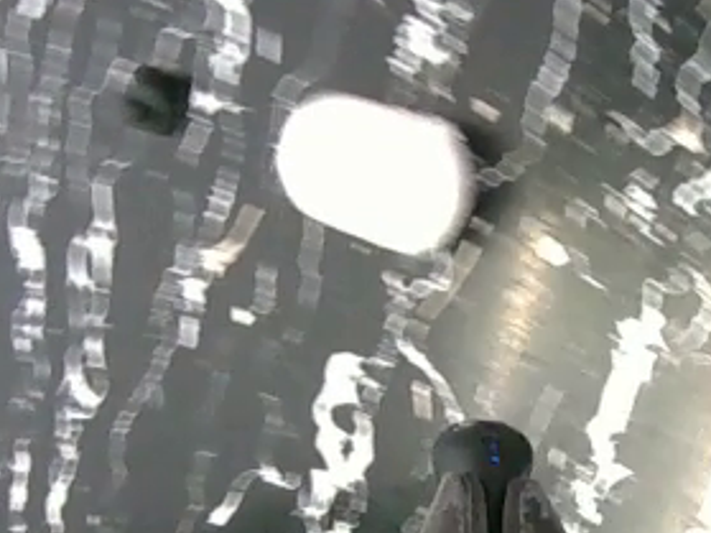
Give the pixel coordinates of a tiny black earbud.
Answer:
(482,450)

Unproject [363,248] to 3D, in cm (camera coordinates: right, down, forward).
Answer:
(0.3, -0.5, 32.8)

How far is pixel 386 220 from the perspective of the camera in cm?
29.6

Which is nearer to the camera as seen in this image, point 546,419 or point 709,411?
point 709,411

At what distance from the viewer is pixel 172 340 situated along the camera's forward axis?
1.314ft

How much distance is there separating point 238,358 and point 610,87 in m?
0.173

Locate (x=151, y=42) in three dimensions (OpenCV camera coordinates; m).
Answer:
(-0.078, -0.087, 0.417)

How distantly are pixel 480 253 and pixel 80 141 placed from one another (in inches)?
8.87

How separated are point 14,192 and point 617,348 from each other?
33.0 centimetres

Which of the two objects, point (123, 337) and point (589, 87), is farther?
point (123, 337)

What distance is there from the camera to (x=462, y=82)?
0.986 ft

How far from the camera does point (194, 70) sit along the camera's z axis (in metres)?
0.395

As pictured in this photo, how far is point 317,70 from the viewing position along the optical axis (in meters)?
0.347

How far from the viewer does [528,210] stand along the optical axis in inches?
11.05

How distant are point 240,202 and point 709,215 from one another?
0.606ft

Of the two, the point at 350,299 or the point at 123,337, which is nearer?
the point at 350,299

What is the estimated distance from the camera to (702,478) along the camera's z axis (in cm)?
23.8

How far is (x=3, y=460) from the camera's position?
494mm
